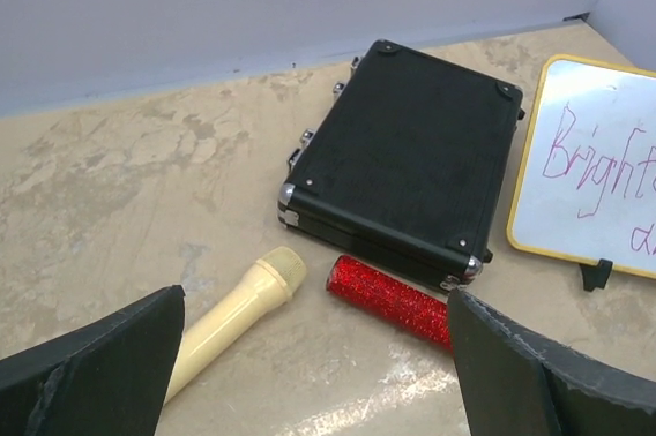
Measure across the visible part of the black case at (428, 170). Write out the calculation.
Physical span ≈ 20.2 cm
Edge pixels: (316, 131), (498, 195)
Span in pixels = sqrt((498 - 316)^2 + (195 - 131)^2) = 193 px
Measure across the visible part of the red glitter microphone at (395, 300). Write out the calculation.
Physical span ≈ 3.7 cm
Edge pixels: (386, 319), (404, 283)
Span in pixels = sqrt((404 - 386)^2 + (319 - 283)^2) = 40 px
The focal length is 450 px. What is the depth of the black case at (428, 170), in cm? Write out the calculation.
Distance from the camera = focal length * physical span / span in pixels = 450 * 20.2 / 193 = 47.1 cm
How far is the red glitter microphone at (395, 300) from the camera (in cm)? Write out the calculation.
Distance from the camera = focal length * physical span / span in pixels = 450 * 3.7 / 40 = 41.6 cm
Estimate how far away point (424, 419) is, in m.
0.389
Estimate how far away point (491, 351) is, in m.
0.097
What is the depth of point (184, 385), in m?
0.368
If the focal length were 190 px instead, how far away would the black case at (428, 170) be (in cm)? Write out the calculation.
Distance from the camera = focal length * physical span / span in pixels = 190 * 20.2 / 193 = 19.9 cm
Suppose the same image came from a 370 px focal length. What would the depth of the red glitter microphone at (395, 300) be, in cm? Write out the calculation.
Distance from the camera = focal length * physical span / span in pixels = 370 * 3.7 / 40 = 34.2 cm
